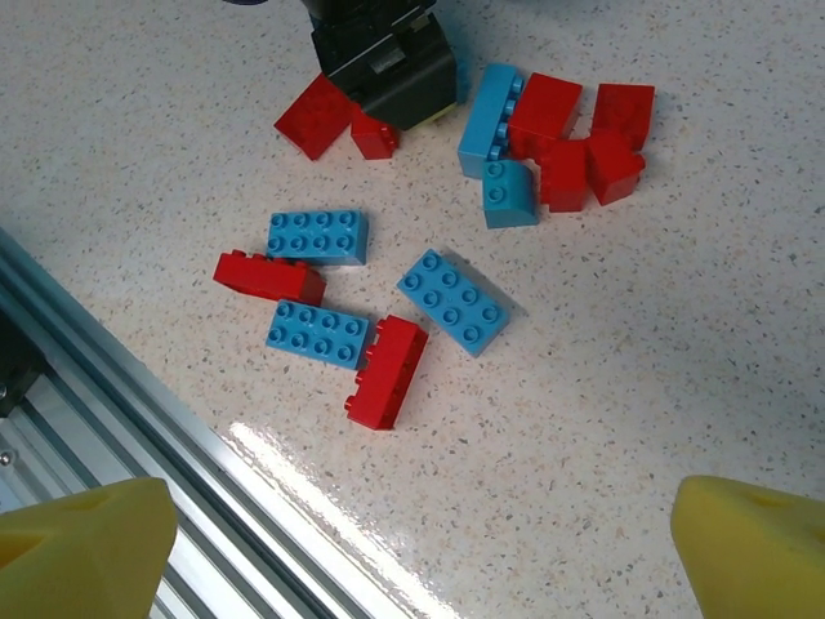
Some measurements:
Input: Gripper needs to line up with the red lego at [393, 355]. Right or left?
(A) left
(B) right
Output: (A)
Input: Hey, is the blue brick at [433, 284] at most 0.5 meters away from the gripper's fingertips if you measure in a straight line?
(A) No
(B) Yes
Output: (B)
